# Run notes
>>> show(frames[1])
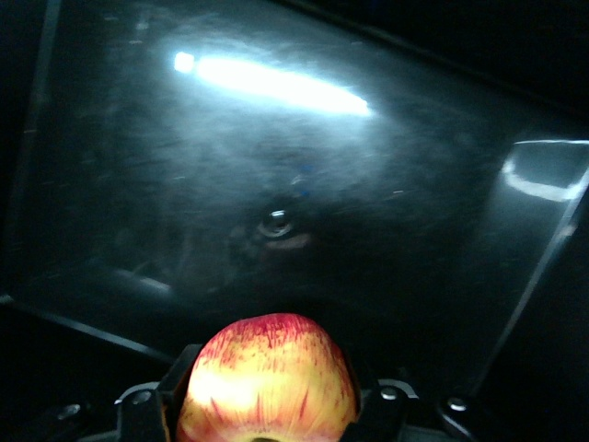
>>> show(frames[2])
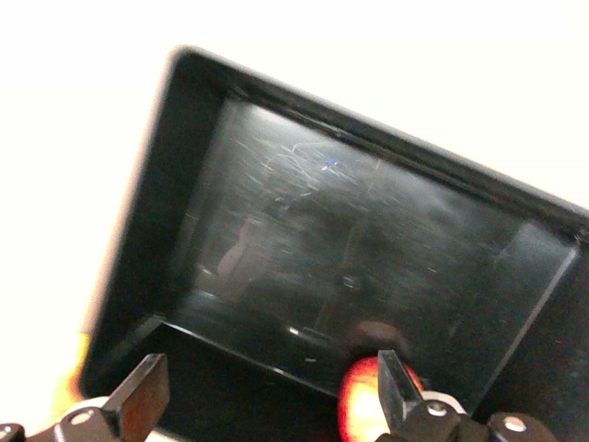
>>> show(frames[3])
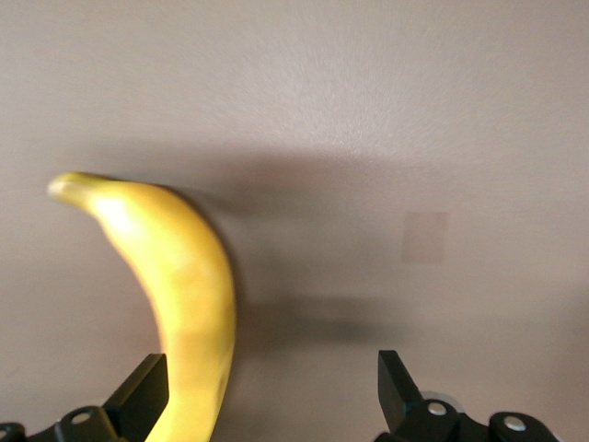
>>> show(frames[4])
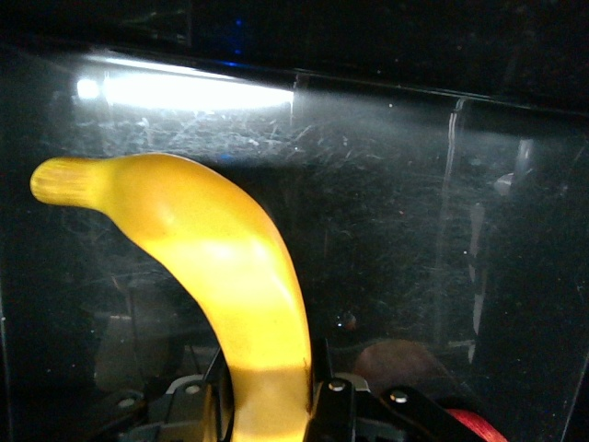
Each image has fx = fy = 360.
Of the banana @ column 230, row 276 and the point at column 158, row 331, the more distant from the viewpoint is the point at column 158, row 331.
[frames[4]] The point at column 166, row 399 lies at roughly 11.9 centimeters from the camera.
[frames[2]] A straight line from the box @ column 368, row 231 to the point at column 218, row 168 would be 13.6 centimeters long.
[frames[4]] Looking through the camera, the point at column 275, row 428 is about 13.0 centimeters away.
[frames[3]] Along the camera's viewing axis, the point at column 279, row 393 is 21.6 centimeters out.
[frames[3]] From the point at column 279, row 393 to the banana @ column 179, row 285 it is 10.0 centimeters.
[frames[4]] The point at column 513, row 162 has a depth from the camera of 16.9 centimeters.
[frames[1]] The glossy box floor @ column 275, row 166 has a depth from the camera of 19.7 centimeters.
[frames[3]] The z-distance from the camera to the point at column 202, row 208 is 19.1 centimeters.
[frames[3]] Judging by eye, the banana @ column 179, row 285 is 16.5 centimeters from the camera.
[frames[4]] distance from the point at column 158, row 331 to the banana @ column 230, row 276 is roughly 6.6 centimeters
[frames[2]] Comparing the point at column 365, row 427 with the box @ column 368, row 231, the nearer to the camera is the point at column 365, row 427.
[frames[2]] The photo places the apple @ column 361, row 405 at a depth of 26.4 centimeters.
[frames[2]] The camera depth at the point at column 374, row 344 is 31.8 centimeters.
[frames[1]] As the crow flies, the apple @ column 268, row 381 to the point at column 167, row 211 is 12.3 centimeters.
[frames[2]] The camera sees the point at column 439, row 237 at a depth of 29.2 centimeters.
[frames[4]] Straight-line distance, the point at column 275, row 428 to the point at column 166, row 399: 4.1 centimeters.
